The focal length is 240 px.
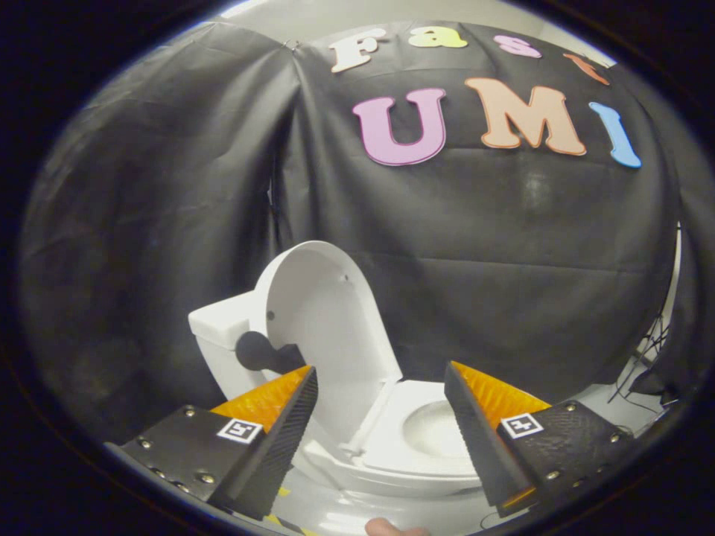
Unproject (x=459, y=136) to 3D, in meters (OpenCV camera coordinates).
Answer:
(0.286, -0.450, 0.574)

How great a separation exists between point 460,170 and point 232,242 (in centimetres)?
68.4

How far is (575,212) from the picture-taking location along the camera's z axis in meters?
0.466

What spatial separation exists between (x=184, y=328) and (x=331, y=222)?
0.588 metres

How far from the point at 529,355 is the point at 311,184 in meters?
0.948

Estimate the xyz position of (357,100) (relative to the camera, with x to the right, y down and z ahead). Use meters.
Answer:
(-0.023, -0.698, 0.687)

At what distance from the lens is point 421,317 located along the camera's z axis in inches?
28.66

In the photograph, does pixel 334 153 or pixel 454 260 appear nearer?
pixel 454 260

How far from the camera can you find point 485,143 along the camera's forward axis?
54.5 cm

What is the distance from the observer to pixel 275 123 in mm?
645

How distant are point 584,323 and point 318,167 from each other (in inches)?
41.28

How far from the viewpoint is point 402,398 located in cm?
46.7

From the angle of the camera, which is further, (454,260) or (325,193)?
(325,193)

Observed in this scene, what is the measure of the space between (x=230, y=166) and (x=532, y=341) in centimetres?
107.9

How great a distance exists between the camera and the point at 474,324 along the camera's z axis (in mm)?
652

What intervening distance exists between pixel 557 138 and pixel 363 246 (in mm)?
753

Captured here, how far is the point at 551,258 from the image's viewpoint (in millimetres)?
524

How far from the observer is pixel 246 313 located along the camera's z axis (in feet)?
0.961

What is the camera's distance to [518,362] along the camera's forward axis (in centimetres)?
59.1

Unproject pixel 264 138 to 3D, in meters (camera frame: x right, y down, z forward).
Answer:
(-0.307, -0.474, 0.635)

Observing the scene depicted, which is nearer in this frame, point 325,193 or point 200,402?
point 200,402
